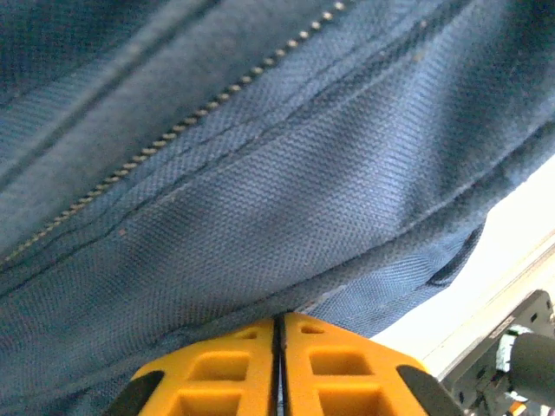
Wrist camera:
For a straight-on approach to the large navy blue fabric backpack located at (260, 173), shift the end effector 0.003 m left and 0.049 m up.
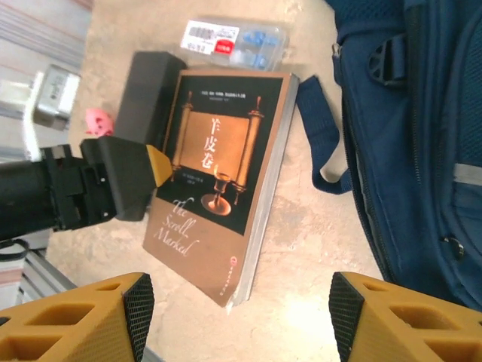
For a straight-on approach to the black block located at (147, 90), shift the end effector 0.109 m left and 0.010 m up.
